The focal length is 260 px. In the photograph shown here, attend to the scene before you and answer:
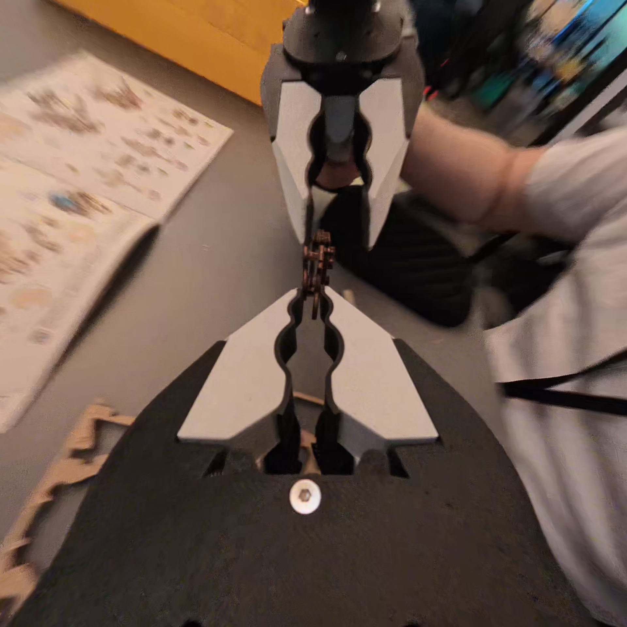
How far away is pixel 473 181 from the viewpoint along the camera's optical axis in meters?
0.34

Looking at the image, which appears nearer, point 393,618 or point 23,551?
point 393,618

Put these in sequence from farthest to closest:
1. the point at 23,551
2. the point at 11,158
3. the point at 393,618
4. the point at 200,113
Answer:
the point at 200,113 > the point at 11,158 > the point at 23,551 > the point at 393,618

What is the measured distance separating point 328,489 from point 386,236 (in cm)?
25.6

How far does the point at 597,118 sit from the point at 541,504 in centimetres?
65.9

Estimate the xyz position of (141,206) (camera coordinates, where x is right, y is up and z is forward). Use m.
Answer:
(-0.130, 0.081, 0.199)

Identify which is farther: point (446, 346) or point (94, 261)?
point (446, 346)

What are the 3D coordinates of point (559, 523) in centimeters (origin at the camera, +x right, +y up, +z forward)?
(22.7, -19.4, 24.3)

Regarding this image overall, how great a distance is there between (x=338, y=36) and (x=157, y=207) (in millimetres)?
167

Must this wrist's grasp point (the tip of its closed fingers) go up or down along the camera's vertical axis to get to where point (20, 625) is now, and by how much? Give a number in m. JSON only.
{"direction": "down", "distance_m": 0.061}

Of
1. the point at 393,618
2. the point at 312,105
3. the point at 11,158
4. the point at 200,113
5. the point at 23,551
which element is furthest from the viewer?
the point at 200,113

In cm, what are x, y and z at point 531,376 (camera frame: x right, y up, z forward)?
(23.5, -6.8, 28.4)

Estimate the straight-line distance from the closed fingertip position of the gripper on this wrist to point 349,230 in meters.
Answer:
0.13

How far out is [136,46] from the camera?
0.29 meters

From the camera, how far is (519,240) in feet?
6.17

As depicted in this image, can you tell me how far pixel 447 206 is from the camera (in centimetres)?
37.0

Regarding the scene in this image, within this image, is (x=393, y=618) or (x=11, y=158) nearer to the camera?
(x=393, y=618)

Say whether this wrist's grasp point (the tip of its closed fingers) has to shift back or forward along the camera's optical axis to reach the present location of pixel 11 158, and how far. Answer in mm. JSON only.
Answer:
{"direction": "forward", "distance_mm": 25}

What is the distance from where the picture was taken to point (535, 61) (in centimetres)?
319.5

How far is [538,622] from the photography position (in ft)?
0.12

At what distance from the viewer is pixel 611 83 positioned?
0.46 metres

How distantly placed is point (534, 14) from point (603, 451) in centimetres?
540.2

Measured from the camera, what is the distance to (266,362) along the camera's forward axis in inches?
3.37

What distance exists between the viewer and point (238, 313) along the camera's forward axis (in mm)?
193

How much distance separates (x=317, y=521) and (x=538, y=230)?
43.8 centimetres

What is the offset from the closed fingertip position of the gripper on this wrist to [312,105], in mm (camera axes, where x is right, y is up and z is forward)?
(0, 108, 2)

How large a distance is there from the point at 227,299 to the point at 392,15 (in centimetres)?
20.6
